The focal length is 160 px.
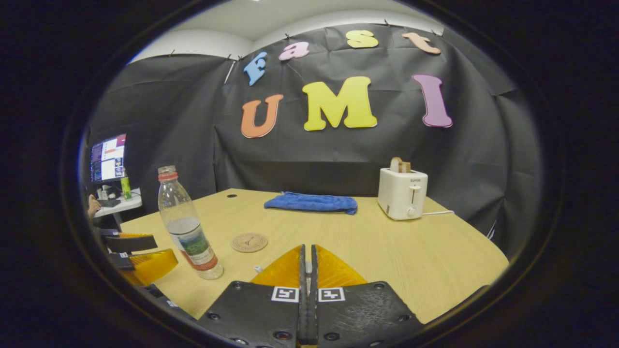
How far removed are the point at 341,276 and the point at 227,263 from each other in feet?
0.885

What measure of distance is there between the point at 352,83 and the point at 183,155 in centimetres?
125.2

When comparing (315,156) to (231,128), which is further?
(231,128)

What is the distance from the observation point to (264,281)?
0.076 meters

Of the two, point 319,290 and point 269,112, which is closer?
point 319,290

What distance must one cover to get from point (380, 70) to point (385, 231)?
0.812 m

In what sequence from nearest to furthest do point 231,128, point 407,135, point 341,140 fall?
point 407,135
point 341,140
point 231,128

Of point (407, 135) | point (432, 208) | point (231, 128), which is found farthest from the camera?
point (231, 128)

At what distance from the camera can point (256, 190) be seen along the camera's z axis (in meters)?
0.911

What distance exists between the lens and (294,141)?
0.778 metres

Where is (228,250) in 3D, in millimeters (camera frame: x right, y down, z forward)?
(-191, 188, 280)

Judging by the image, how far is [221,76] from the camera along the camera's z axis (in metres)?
0.980

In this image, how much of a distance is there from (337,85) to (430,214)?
77.7 centimetres

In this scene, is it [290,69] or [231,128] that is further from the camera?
[231,128]

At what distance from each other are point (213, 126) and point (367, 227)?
1.365 meters

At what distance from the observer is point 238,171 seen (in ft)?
3.160

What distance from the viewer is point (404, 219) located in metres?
0.407

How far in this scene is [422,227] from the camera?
0.345 meters

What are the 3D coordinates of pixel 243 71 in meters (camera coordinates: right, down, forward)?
(-0.605, -1.073, 0.946)

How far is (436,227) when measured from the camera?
32.1cm

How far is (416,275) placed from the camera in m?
0.172

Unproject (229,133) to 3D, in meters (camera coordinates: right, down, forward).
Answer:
(-0.605, -0.377, 0.976)

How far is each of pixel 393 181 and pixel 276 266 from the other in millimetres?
438
